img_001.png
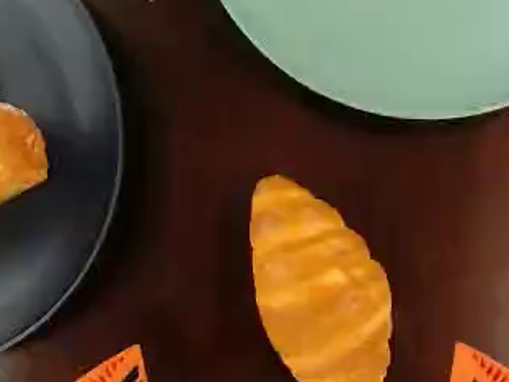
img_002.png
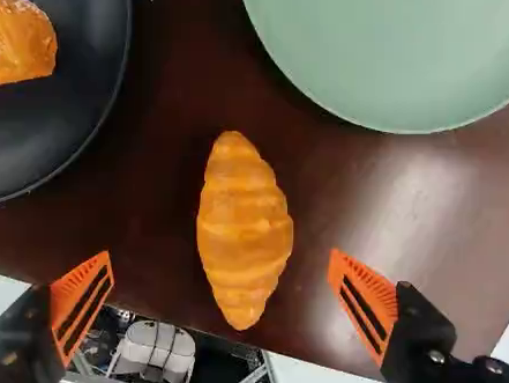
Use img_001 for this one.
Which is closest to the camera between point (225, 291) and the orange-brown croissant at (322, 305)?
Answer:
I'd say the orange-brown croissant at (322, 305).
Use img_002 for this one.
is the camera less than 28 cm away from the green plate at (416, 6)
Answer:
Yep.
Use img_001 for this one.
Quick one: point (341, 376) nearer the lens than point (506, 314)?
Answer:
Yep.
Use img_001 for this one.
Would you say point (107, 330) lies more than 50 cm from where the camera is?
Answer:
Nope.
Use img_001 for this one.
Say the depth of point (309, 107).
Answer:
The depth is 23.8 cm.
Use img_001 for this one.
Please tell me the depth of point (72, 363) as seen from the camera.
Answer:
It's 23.1 cm away.
